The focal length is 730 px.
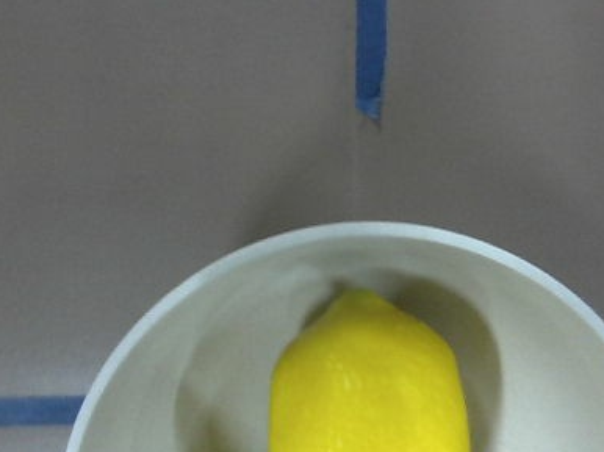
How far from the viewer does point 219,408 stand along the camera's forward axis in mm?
238

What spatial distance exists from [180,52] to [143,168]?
0.040 metres

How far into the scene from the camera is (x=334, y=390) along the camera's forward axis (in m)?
0.190

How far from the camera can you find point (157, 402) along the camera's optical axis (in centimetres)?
20.8

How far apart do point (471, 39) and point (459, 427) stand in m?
0.124

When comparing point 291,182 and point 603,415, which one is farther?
point 291,182

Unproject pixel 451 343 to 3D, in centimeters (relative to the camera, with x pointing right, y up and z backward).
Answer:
(4.9, -3.8, -23.5)

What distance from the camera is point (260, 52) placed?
24.3 centimetres

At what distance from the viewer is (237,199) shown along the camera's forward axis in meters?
0.246

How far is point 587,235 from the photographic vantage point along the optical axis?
9.41 inches

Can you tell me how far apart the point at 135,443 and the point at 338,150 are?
110mm

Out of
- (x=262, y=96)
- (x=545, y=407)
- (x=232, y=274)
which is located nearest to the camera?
(x=232, y=274)

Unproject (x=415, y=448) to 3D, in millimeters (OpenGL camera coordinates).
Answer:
(29, -58, -187)

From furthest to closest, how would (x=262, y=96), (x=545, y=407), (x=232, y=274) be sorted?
(x=262, y=96), (x=545, y=407), (x=232, y=274)

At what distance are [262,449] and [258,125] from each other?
0.110m

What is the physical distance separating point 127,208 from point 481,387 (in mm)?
132

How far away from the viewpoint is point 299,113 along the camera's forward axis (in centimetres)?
24.3

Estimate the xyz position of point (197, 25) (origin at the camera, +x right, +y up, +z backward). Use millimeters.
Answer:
(-34, 66, -244)

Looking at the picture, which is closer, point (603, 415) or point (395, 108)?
point (603, 415)

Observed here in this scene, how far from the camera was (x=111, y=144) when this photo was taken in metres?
0.248

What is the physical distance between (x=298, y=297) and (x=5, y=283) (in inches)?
3.97

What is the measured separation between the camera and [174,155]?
0.247m
